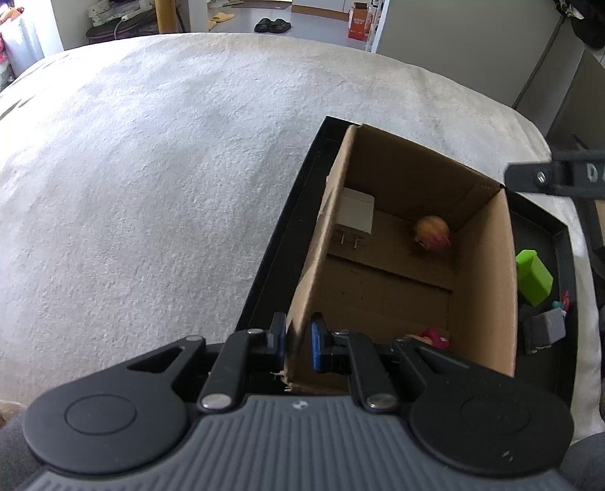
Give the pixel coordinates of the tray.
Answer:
(563,242)

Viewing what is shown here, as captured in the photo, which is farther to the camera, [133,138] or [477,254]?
[133,138]

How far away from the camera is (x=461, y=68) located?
110.5cm

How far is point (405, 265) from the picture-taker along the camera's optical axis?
25.0 cm

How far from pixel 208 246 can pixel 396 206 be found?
7.31 inches

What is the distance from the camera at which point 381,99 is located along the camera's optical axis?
1.390 feet

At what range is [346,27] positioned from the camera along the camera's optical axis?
5.768ft

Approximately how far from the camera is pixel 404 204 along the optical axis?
258 mm

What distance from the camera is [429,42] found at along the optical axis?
1046mm

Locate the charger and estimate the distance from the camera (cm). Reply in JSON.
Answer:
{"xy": [356, 219], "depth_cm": 24.4}

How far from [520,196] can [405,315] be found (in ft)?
0.817

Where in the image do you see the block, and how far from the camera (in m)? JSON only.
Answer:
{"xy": [533, 276], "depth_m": 0.221}

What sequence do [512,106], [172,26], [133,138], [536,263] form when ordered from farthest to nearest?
[512,106], [172,26], [133,138], [536,263]

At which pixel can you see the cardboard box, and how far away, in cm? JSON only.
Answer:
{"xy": [480, 287], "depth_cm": 20.1}

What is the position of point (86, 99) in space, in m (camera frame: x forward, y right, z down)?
(0.381, -0.431, -0.310)

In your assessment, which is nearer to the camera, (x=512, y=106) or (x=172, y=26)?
(x=172, y=26)

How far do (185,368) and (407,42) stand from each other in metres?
1.640

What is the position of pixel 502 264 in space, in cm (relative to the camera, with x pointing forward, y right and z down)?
(17.8, 15.9, 1.0)

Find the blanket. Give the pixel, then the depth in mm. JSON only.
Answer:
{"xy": [151, 181], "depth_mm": 284}

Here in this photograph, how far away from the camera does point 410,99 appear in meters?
0.440

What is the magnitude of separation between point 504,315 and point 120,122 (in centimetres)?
52.6

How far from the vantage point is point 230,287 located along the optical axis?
23.9 centimetres
